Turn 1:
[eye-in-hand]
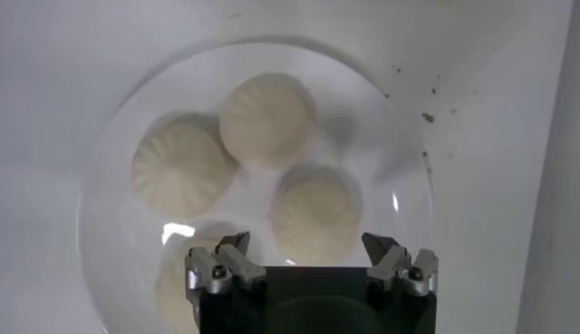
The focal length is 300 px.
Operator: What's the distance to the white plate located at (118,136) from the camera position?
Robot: The distance from the camera to the white plate located at (118,136) is 249 mm.
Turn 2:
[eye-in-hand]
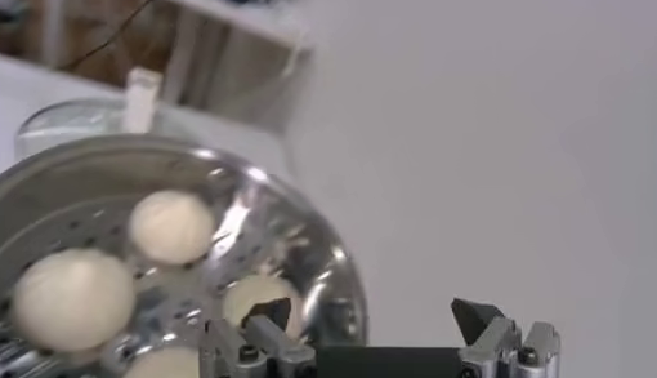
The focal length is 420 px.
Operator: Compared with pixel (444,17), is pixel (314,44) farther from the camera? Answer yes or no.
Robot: yes
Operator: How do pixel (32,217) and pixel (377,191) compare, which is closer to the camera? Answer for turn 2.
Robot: Weighing pixel (32,217) against pixel (377,191) for camera distance, the nearer is pixel (32,217).
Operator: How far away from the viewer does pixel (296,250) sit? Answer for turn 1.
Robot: Seen from the camera, pixel (296,250) lies at a depth of 269 mm.
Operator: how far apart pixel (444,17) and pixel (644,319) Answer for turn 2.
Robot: The distance from pixel (444,17) to pixel (644,319) is 462 mm.
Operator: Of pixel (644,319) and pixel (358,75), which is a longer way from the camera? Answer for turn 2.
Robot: Between pixel (644,319) and pixel (358,75), the one lying at greater depth is pixel (358,75).
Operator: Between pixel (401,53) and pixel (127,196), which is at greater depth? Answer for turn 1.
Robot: Of pixel (401,53) and pixel (127,196), the one sitting further away is pixel (401,53).
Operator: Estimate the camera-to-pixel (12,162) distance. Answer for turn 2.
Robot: Seen from the camera, pixel (12,162) lies at a depth of 587 mm.
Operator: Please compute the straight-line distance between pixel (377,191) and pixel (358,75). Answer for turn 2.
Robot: The distance from pixel (377,191) to pixel (358,75) is 249 mm.
